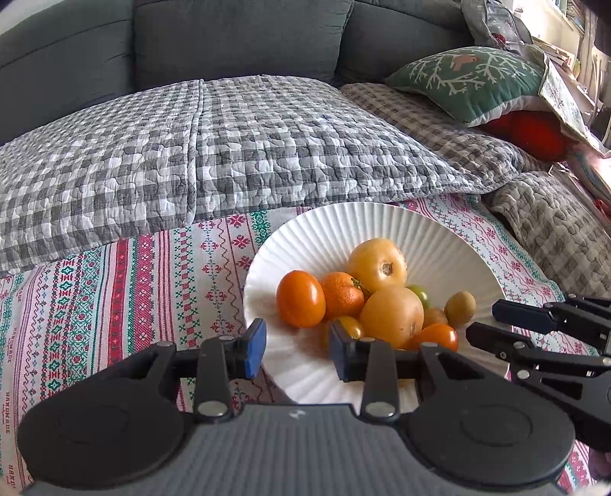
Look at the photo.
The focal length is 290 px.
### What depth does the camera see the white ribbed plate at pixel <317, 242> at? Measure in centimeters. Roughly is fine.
24cm

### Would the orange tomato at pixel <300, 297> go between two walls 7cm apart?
yes

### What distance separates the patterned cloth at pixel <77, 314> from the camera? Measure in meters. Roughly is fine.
0.20m

